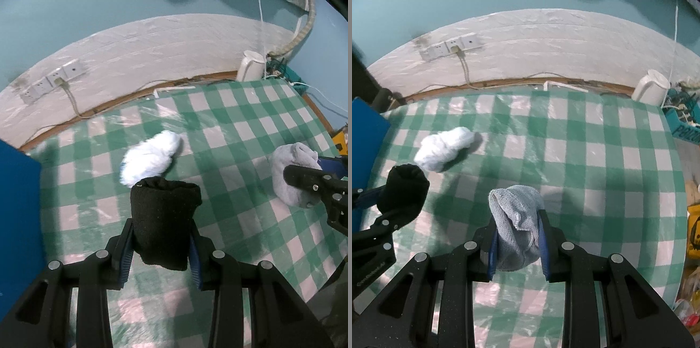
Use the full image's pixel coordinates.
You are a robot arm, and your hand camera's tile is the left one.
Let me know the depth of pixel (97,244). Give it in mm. It's roughly 179 millimeters from the lens.
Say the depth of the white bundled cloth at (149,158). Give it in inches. It's about 7.4 inches away.
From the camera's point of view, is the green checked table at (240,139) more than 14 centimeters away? Yes.
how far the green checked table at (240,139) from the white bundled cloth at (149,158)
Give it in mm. The distance is about 156 millimeters.
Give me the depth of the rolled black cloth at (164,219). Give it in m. Its depth is about 0.097 meters.
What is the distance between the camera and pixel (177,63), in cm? 69.1 centimeters from the camera.
